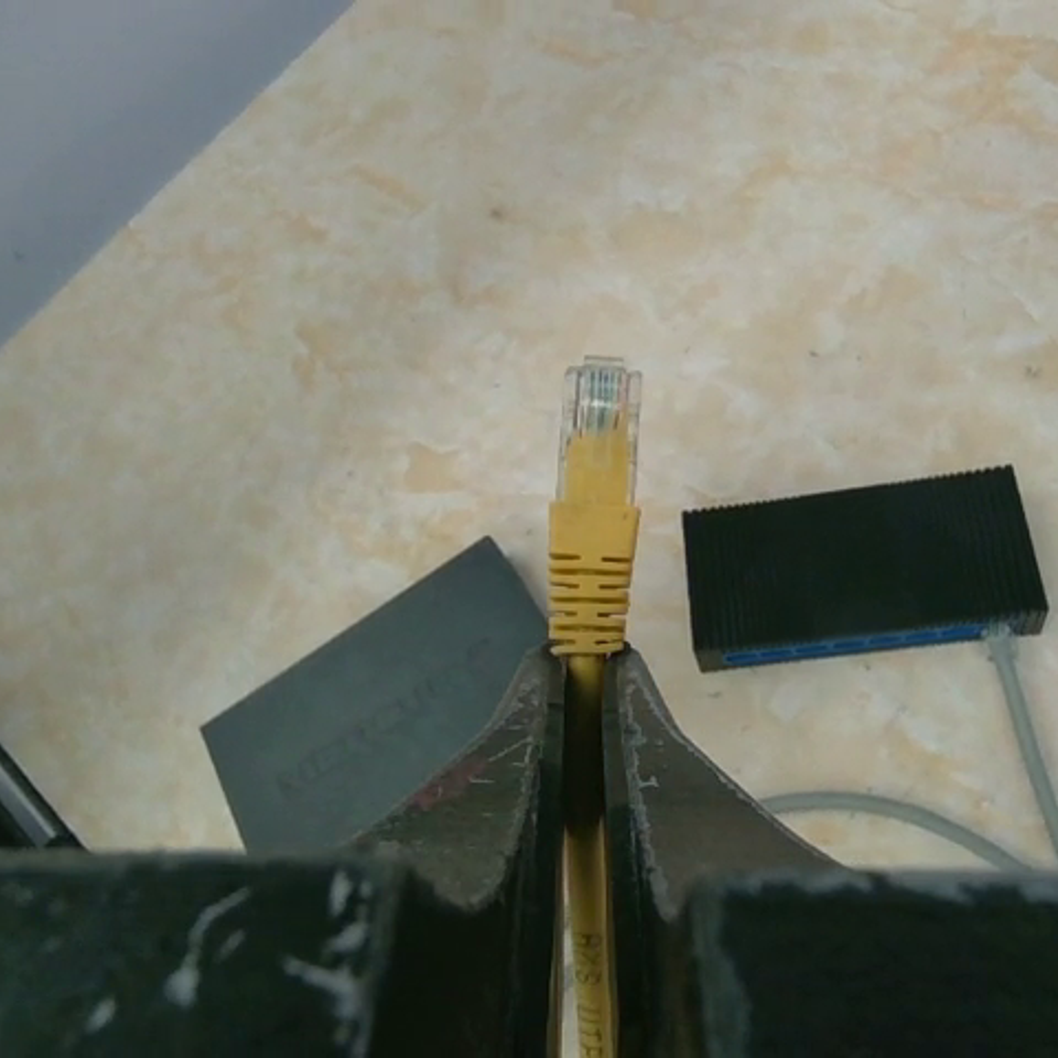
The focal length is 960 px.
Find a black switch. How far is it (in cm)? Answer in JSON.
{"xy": [862, 567], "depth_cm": 38.9}
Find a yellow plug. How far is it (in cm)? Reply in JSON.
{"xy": [594, 455], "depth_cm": 13.7}
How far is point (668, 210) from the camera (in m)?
0.53
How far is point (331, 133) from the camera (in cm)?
62.6
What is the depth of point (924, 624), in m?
0.38
